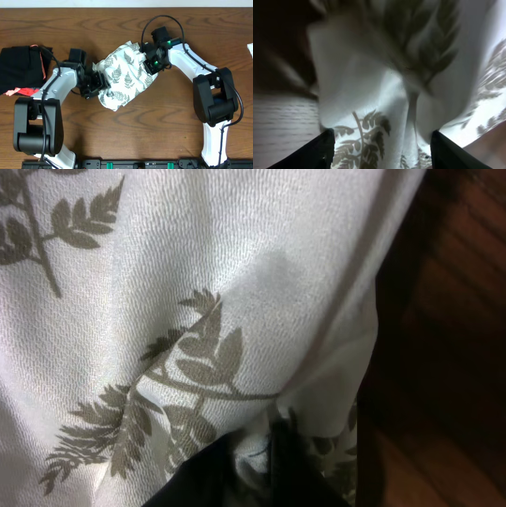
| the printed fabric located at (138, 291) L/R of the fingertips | left |
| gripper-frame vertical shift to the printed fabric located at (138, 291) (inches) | 1.9 up |
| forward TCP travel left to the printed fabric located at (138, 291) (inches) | 0.4 |
